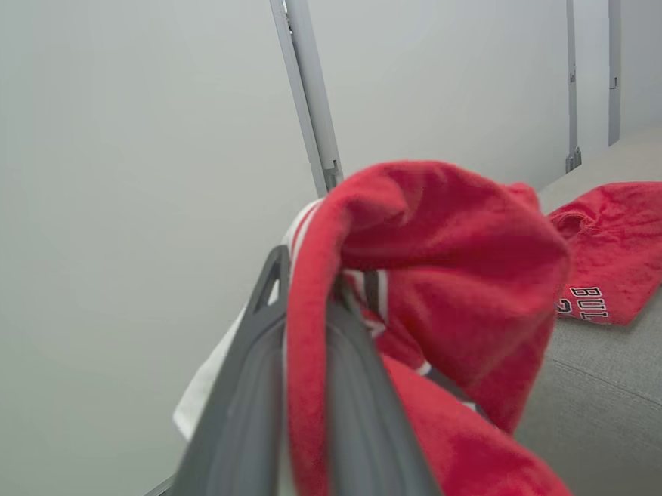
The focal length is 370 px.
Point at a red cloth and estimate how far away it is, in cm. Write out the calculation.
Pixel: (641, 242)
Edges: (586, 192), (651, 294)
Size in the image = √((651 - 586)² + (294 - 192)²) = 121 px
Real size ≈ 12.7 cm
Distance = focal length × real size / size in the image = 370 × 12.7 / 121 = 38.8 cm
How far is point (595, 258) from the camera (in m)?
0.386
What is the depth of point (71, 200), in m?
0.508
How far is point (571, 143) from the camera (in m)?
1.347
